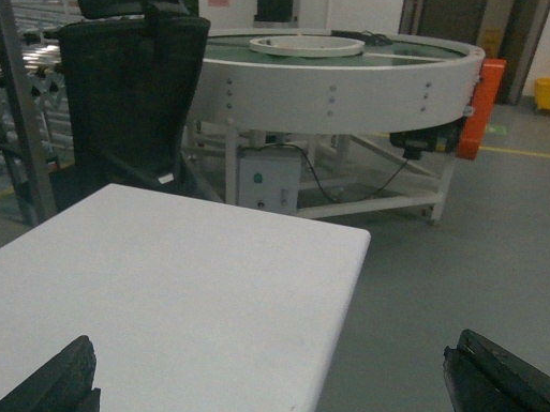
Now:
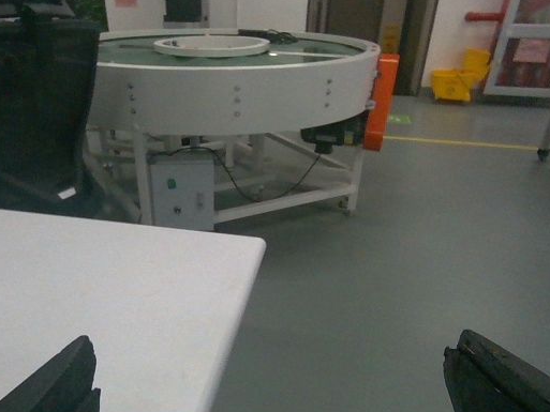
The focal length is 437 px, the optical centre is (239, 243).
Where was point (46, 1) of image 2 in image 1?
[167, 0]
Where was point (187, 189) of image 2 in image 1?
[272, 185]
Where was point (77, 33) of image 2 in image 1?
[190, 30]
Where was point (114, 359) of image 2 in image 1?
[235, 322]
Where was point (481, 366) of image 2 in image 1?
on the gripper
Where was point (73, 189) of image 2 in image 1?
[171, 176]
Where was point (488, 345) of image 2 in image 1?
on the gripper
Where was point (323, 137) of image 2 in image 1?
[413, 142]
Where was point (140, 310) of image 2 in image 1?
[255, 284]
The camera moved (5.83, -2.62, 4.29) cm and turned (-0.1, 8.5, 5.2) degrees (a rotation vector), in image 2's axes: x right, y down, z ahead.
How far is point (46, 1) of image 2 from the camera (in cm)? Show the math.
In image 1: (167, 0)
Lens distortion: small
With the camera's turn undone = (167, 0) rotated by (0.1, -8.5, -5.2) degrees = (75, 0)
Parallax in x = 75 - 46 = 29 px
Pixels from centre = 75 - 239 = -164 px
Depth = (focal length · move right - pixels from centre · move ahead) / parallax = (437 · 5.83 - (-164) · 4.29) / 29 = (2547.71 - (-703.56)) / 29 = 3251.27 / 29 = 112.1 cm
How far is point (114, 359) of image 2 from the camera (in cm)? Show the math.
In image 1: (235, 322)
Lens distortion: small
With the camera's turn undone = (235, 322) rotated by (0.1, -8.5, -5.2) degrees = (177, 325)
Parallax in x = 177 - 114 = 63 px
Pixels from centre = 177 - 239 = -62 px
Depth = (focal length · move right - pixels from centre · move ahead) / parallax = (437 · 5.83 - (-62) · 4.29) / 63 = (2547.71 - (-265.98)) / 63 = 2813.69 / 63 = 44.7 cm
